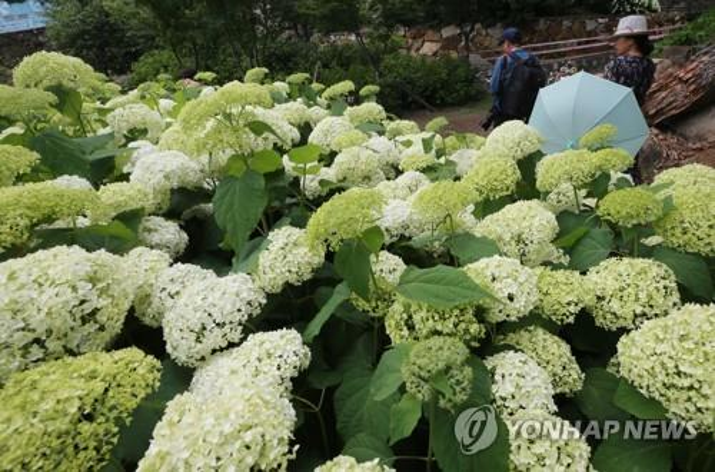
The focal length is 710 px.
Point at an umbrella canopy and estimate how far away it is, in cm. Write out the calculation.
Pixel: (587, 113)
Edges: (534, 109), (644, 118)
Span in the image = sqrt((644 - 534)^2 + (118 - 109)^2) = 110 px
Real span: about 76.5 cm
Depth = focal length * real span / span in the image = 710 * 76.5 / 110 = 493.8 cm
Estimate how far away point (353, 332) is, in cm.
267.1
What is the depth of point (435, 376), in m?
2.268
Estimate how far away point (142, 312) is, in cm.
269.8
